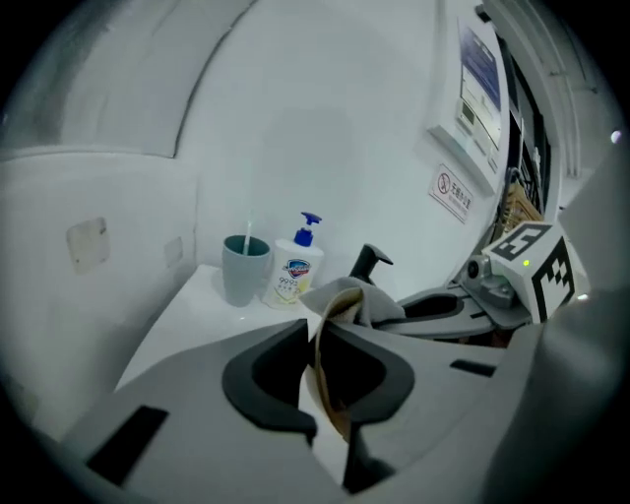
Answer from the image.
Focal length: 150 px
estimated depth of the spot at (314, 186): 33.2 centimeters.
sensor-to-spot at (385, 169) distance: 33.7 centimeters.
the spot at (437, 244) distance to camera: 43.6 centimeters.
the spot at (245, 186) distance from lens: 31.0 centimeters.
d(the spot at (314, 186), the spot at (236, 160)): 18.9 centimeters.
